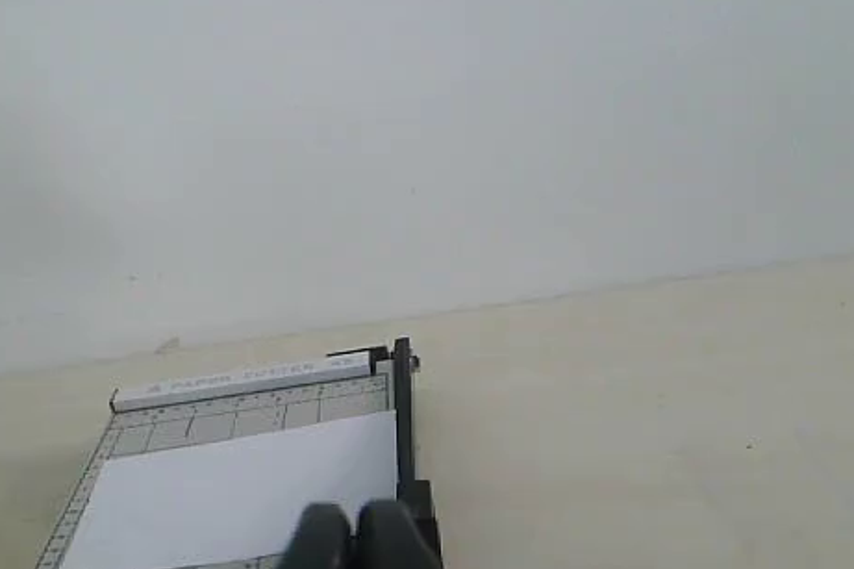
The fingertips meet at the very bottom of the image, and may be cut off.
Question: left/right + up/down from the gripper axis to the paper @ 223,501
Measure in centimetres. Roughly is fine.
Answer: 6 cm to the left and 17 cm down

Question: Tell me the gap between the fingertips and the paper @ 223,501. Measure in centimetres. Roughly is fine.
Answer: roughly 35 cm

